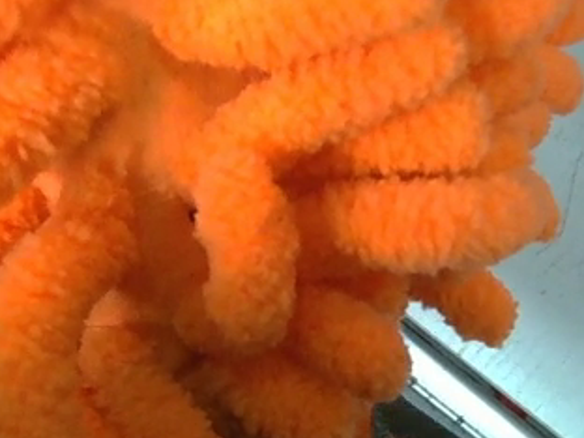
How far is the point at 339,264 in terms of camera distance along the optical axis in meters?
0.074

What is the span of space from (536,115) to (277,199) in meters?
0.034

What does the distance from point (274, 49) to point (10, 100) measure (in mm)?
23

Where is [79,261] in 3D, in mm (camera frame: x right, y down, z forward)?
(-19, 4, 67)

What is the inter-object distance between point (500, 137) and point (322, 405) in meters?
0.033

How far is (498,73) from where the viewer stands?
7.6 centimetres

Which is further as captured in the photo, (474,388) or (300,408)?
(474,388)

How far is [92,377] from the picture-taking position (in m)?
0.070

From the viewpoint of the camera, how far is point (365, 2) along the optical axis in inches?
2.44

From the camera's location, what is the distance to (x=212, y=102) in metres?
0.070

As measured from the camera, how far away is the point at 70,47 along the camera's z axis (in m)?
0.066

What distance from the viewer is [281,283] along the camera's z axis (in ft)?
0.224

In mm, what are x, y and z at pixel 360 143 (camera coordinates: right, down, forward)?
(7, -7, 72)

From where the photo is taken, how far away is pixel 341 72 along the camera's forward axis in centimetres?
6.7

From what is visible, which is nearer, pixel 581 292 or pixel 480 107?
pixel 480 107

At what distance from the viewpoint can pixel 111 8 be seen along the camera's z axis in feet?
0.223

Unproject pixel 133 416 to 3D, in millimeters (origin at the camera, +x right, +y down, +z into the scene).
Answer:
(-15, 19, 69)

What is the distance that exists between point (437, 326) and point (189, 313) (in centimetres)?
19.6

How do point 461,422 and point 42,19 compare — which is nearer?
point 42,19
